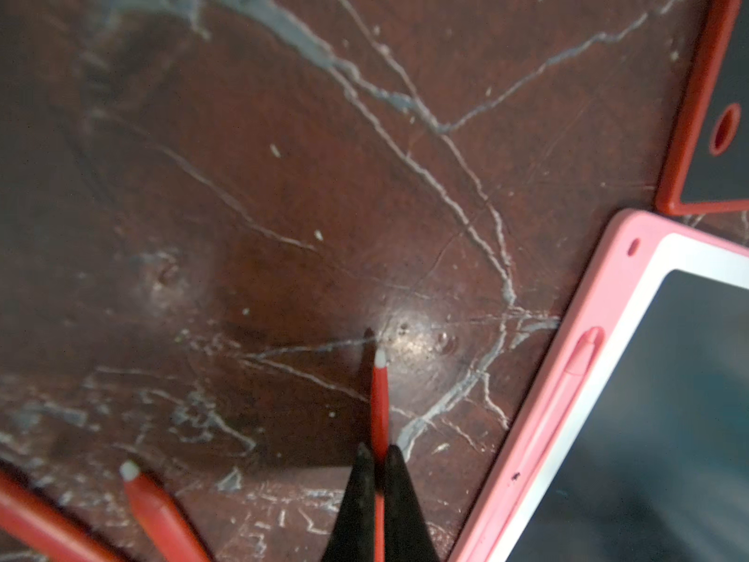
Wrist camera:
What offset, measured in the gripper's frame, separates the fingertips from the red-framed tablet near (748, 147)? Roughly is fine.
That's 100 mm to the right, 80 mm up and 29 mm forward.

How far apart are the jaw tips and the pink tablet near (664, 455)? Roughly is fine.
About 129 mm.

